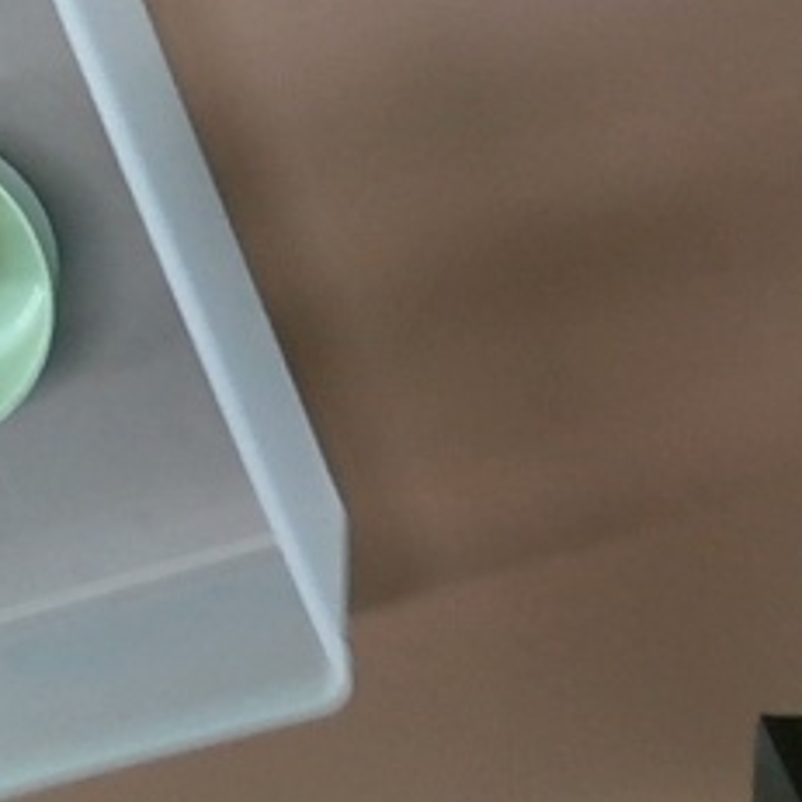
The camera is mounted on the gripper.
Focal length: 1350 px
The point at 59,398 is 0 centimeters above the table.
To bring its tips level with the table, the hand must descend 34 centimeters.
